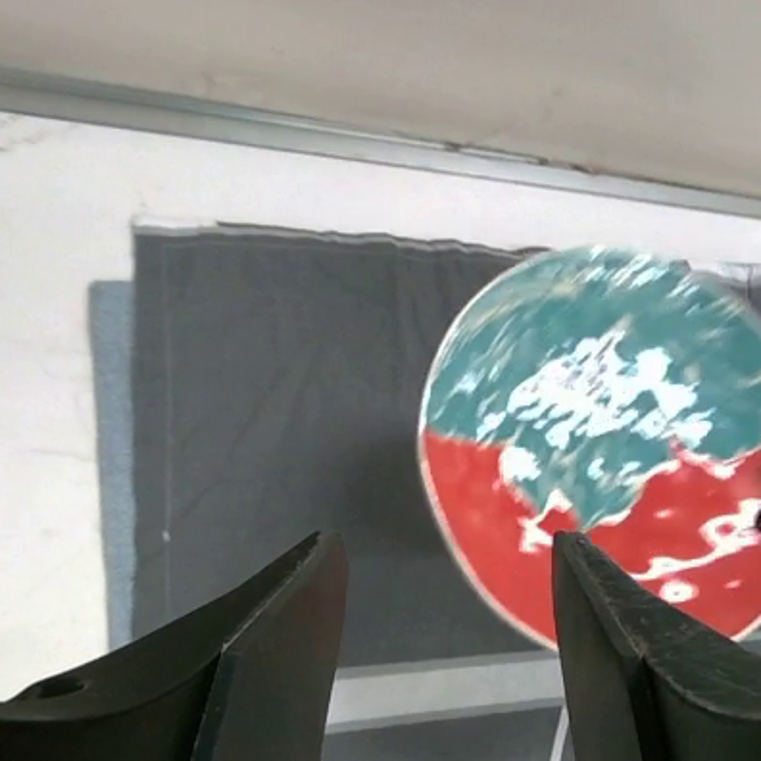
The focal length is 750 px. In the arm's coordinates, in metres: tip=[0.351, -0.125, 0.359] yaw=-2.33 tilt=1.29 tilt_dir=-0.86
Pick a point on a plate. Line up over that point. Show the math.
Plate: at (612, 402)
Going straight down, the gripper lands at: (282, 690)
Offset right in the image ≈ 0.141 m
Offset up in the image ≈ 0.134 m
Image right, in the arm's axes = (cos(yaw), sin(yaw)) = (cos(-2.33), sin(-2.33)) = (-0.688, -0.725)
Image up, in the arm's axes = (-sin(yaw), cos(yaw)) = (0.725, -0.688)
Move = offset right × image right + offset up × image up = 0.141 × (-0.688, -0.725) + 0.134 × (0.725, -0.688) = (0.000, -0.194) m
New position = tip + move = (0.351, -0.125) + (0.000, -0.194) = (0.351, -0.319) m
Length of the move = √(0.000² + (-0.194)²) = 0.194 m
Lined up before moving (within 0.02 m)? 0.194 ≥ 0.02, so no
